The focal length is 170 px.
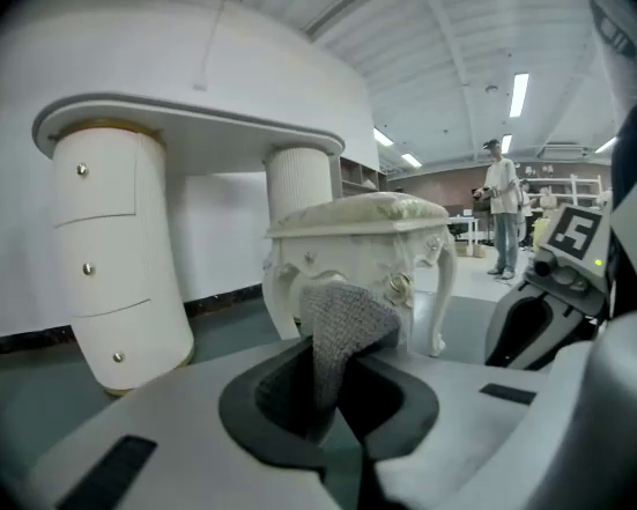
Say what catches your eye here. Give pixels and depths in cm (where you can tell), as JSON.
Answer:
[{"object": "round pillar", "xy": [302, 182], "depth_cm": 62.3}, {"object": "cloth", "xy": [347, 316], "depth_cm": 9.0}, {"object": "drawer column", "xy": [104, 256]}, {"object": "person", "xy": [504, 206]}, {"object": "stool", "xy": [358, 246], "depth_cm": 17.5}]

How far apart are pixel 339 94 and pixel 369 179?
99.9 cm

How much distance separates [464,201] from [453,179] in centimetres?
74.3

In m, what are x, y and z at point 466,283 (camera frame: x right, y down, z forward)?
(1.662, 0.333, 1.602)

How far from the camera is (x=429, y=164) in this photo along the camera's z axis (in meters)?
4.621

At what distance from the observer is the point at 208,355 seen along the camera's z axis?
1.671 feet

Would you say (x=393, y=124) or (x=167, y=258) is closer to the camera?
(x=167, y=258)

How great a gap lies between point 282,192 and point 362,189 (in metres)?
1.135

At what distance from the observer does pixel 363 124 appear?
5.677 ft

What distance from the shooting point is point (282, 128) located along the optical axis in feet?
1.643

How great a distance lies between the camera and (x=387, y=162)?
464.0 centimetres

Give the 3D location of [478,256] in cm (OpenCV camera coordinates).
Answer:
(304.8, 3.3, 264.2)

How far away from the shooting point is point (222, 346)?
22.36 inches

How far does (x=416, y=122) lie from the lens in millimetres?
2857

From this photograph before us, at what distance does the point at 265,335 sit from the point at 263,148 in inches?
28.91

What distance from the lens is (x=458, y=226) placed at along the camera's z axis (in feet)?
11.961

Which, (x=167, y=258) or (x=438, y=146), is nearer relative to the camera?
(x=167, y=258)

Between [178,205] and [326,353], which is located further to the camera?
[178,205]
